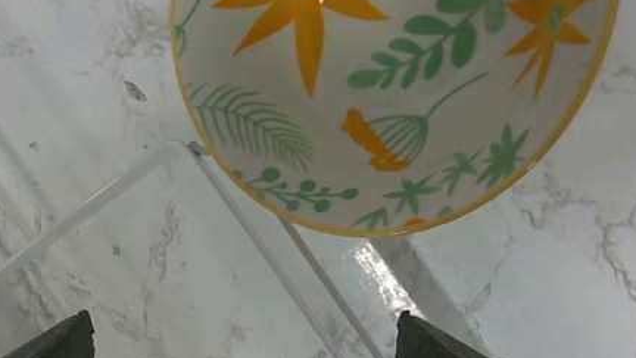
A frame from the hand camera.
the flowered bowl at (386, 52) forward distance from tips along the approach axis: 9.5 centimetres
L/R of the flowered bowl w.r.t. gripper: Right
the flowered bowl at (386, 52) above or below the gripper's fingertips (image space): Above
